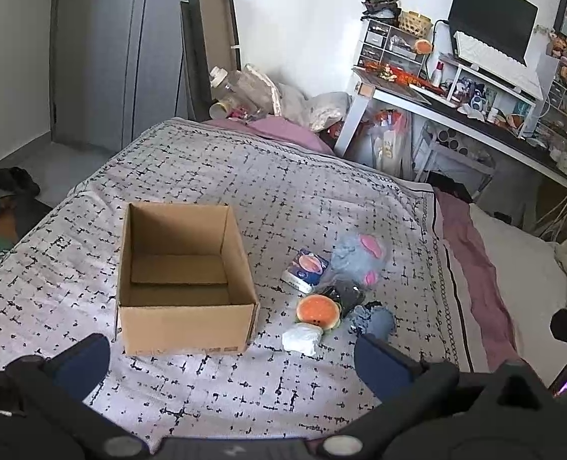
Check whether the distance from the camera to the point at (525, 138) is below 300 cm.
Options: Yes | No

Yes

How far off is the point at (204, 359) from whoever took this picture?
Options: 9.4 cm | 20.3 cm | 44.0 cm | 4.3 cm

44.0 cm

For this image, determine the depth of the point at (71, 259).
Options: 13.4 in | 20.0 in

20.0 in

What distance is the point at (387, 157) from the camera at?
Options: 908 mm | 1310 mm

1310 mm

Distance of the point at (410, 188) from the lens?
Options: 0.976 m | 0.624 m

0.976 m

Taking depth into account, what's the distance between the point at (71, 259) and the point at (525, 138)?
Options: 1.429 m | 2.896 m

1.429 m

